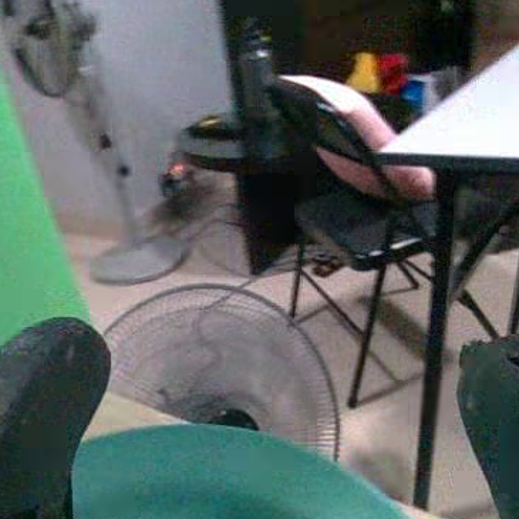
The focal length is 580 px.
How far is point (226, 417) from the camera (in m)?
0.763
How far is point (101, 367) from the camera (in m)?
0.101
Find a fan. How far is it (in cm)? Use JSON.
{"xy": [215, 354], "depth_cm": 82.7}
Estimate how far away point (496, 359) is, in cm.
9.0
